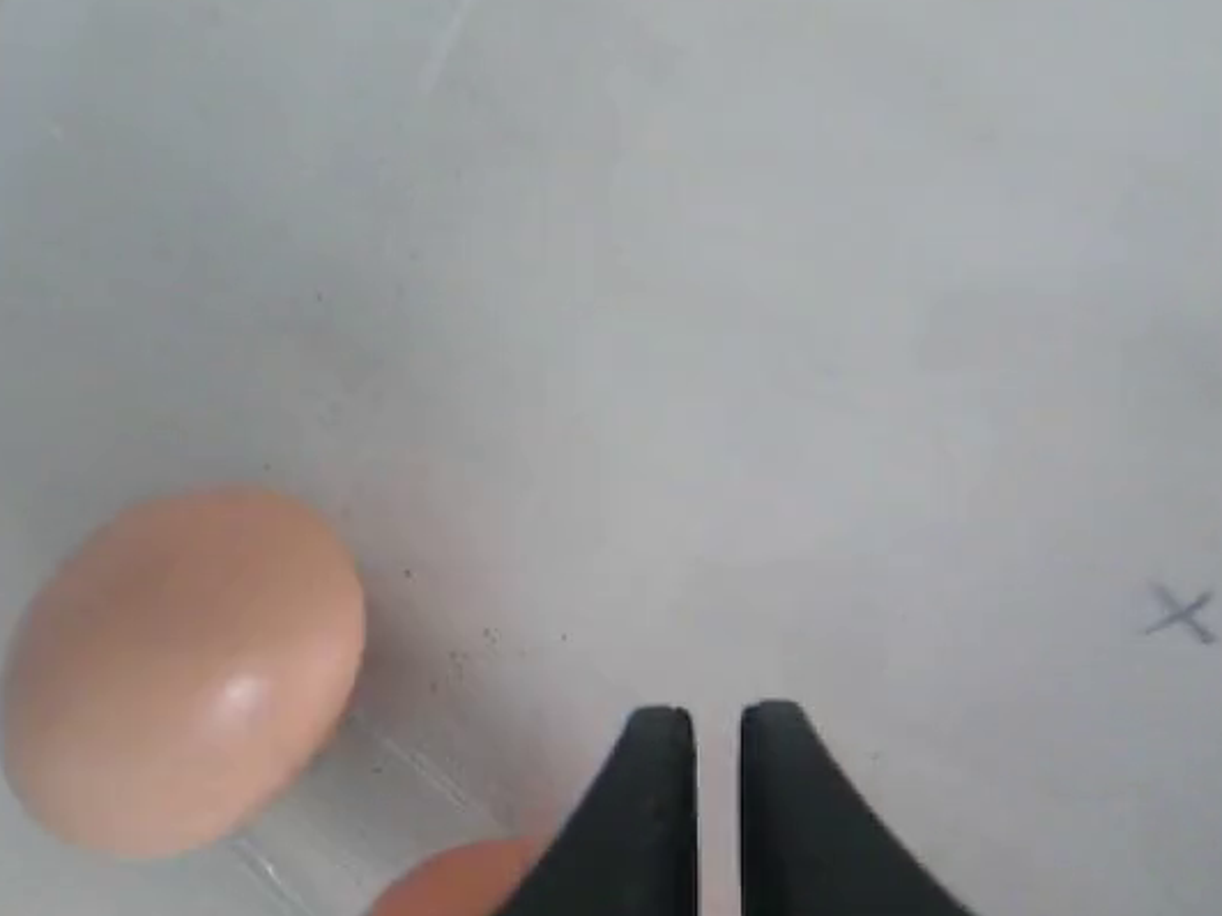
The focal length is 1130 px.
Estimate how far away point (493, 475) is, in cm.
17.1
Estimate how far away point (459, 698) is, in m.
0.18
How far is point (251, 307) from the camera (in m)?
0.18
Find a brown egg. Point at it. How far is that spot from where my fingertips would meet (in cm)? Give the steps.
Where the fingertips would meet: pixel (715, 793), depth ≈ 12.0 cm
Brown egg: pixel (185, 657), depth ≈ 14.7 cm
Ahead = object depth - fingertip depth = 14.7 - 12.0 = 2.7 cm
Right of the fingertips ≈ -6.8 cm
Down from the fingertips ≈ -1.0 cm
Distance = sqrt(ahead^2 + right^2 + down^2) = sqrt(2.7^2 + (-6.8)^2 + (-1.0)^2) = 7.4 cm
